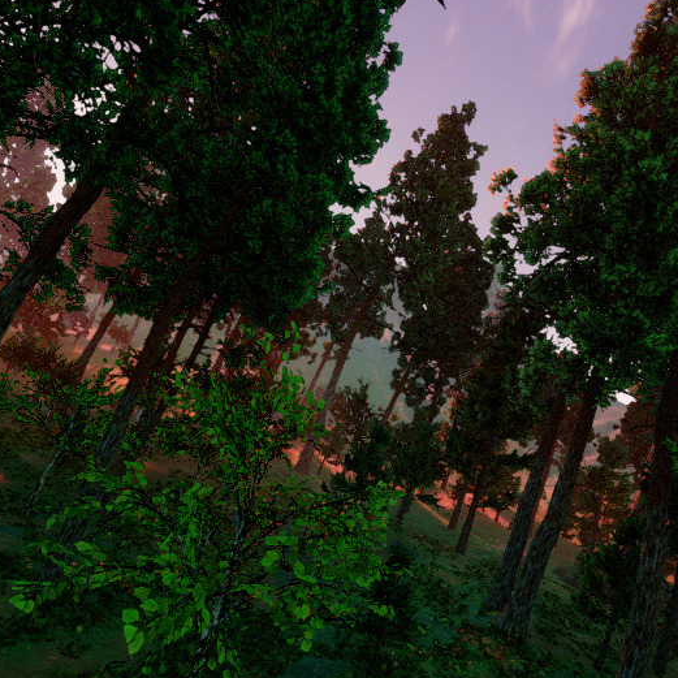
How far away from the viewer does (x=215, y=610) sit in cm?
646

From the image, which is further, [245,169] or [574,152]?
[574,152]

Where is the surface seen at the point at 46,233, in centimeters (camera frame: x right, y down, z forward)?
(-1009, -361, 1473)

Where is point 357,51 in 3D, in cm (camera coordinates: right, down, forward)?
(73, -1095, 1643)

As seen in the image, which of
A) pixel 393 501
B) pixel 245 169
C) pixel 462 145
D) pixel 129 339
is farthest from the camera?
pixel 129 339

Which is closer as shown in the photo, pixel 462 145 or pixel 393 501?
pixel 393 501

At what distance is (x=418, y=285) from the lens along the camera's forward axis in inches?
1570

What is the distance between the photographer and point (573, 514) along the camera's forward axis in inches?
1724

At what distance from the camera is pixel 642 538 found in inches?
674

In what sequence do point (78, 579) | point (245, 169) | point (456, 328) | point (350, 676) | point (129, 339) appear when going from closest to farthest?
point (78, 579)
point (350, 676)
point (245, 169)
point (456, 328)
point (129, 339)

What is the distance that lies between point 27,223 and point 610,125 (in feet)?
83.6

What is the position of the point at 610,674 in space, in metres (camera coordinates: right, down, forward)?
(11.20, 13.81, 16.31)

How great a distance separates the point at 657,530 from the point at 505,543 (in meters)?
35.6

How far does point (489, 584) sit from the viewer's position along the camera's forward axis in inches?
893

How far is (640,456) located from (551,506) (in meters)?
41.1

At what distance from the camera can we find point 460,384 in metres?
47.3

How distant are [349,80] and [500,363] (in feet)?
89.3

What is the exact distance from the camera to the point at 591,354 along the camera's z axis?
14717 mm

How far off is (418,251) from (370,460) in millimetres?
22312

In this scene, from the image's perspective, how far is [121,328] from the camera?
70.3 m

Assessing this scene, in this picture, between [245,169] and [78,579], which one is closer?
[78,579]

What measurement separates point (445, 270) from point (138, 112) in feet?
141

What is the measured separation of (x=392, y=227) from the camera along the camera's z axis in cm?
4338
